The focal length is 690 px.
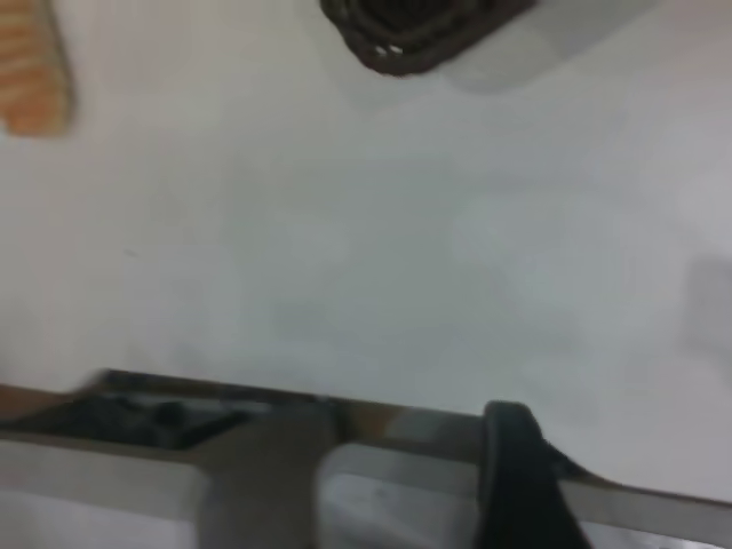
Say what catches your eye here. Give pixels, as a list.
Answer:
- metal rail [378,424]

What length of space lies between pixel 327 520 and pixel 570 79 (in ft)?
2.121

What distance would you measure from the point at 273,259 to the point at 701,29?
0.258 metres

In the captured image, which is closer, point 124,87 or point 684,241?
point 684,241

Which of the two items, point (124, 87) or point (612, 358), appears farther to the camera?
point (124, 87)

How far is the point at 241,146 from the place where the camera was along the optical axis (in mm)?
434

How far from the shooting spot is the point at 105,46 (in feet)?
1.577

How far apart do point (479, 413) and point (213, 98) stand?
0.252 m

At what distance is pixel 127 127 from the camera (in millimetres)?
480

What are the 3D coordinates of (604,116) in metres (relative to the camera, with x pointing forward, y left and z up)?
(0.327, -0.114, 0.077)

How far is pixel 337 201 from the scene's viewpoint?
40.4cm

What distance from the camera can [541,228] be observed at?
0.347m

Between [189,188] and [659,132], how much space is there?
11.26 inches

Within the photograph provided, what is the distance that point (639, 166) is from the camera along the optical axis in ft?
1.055

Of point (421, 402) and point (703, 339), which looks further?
point (421, 402)

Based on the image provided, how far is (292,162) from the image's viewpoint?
417mm

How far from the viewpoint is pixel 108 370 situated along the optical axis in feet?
1.717

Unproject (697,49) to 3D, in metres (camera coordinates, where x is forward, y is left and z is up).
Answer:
(0.305, -0.147, 0.100)
